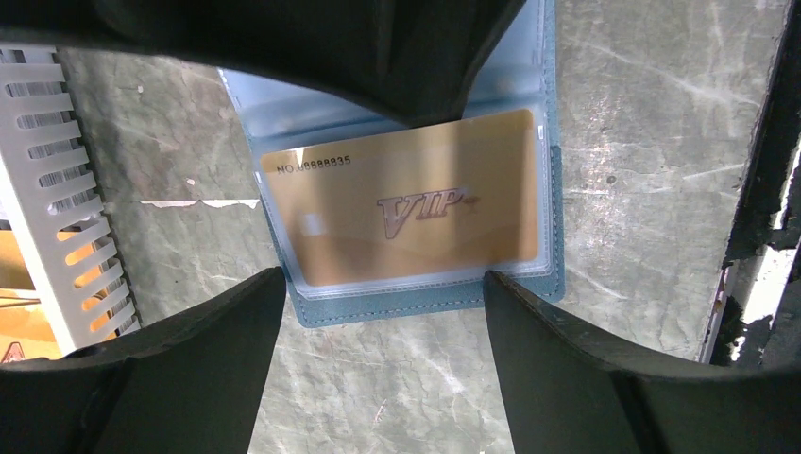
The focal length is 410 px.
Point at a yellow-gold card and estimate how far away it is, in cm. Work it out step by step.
Location: (404, 203)
Edge pixels: (277, 225), (536, 183)
Size in pixels = sqrt((536 - 277)^2 + (225 - 183)^2) = 262 px
Physical size: about 8.8 cm
Depth = focal length * physical size / size in pixels = 410 * 8.8 / 262 = 13.8 cm
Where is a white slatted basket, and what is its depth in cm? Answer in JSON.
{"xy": [51, 200], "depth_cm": 13.7}
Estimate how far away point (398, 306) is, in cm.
15.6
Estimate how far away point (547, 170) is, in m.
0.132
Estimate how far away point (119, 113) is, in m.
0.151
